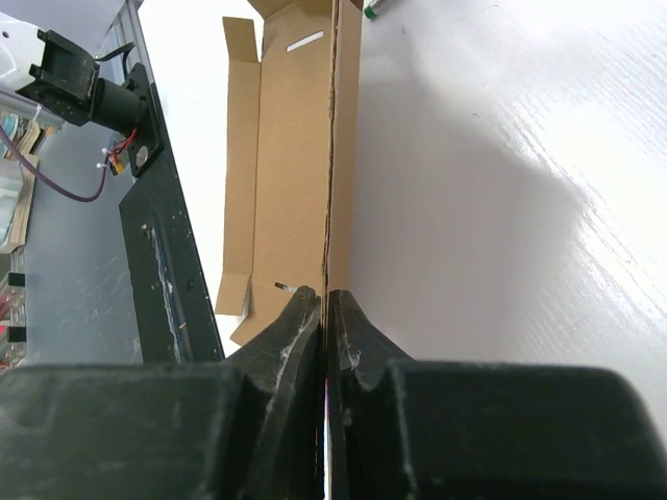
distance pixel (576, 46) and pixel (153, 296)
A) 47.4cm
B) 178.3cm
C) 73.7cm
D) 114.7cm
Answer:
A) 47.4cm
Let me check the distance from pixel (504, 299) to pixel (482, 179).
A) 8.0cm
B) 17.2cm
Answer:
A) 8.0cm
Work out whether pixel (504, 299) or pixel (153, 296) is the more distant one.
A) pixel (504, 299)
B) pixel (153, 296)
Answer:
B) pixel (153, 296)
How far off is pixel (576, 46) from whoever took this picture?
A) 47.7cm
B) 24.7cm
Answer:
B) 24.7cm
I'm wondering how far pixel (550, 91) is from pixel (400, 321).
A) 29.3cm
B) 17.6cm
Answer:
B) 17.6cm
